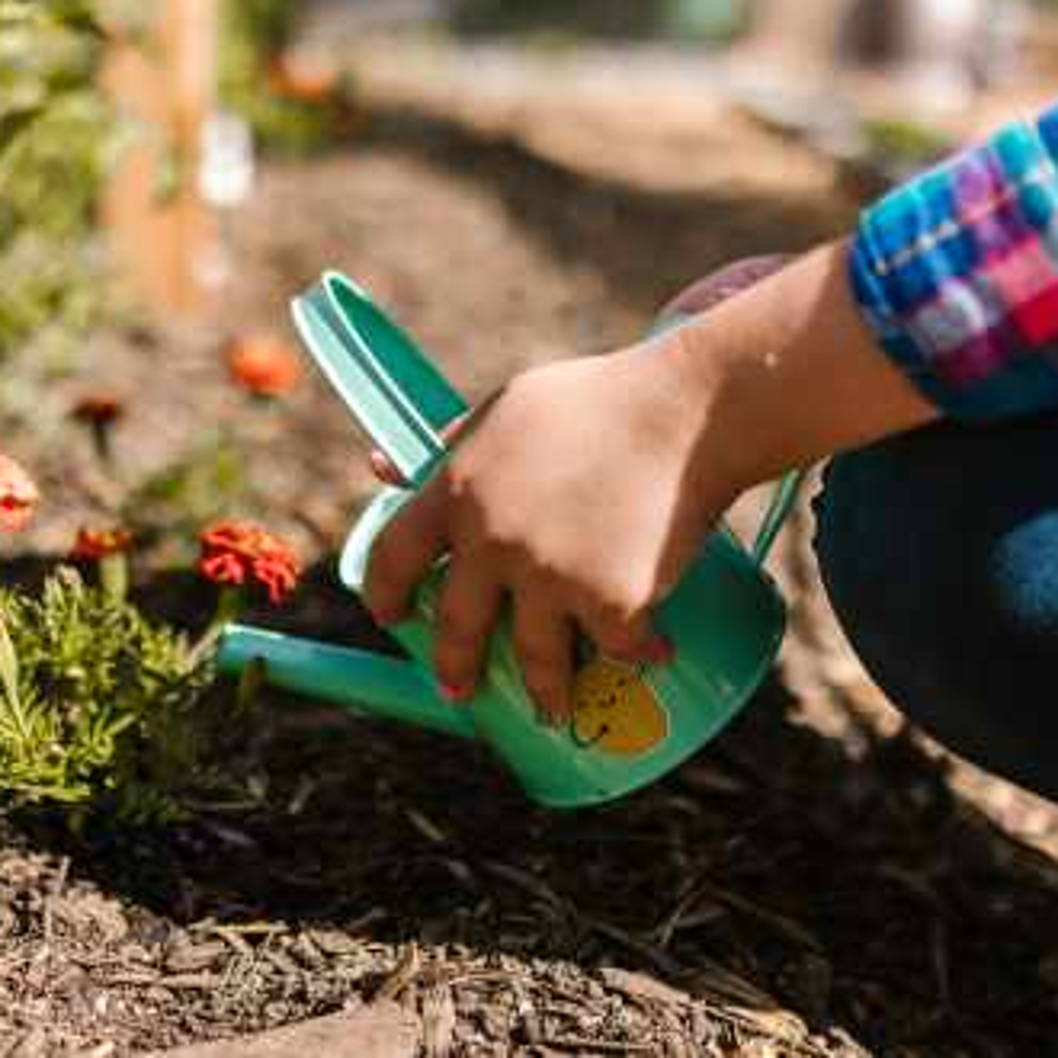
Determine the physical width of the green watering can.
(A) 20.6 inches
(B) 4.4 inches
(C) 12.3 inches
(D) 7.3 inches

B

The marigold plant located at x=52, y=671 — depth?
(A) 51.5 inches
(B) 29.2 inches

B

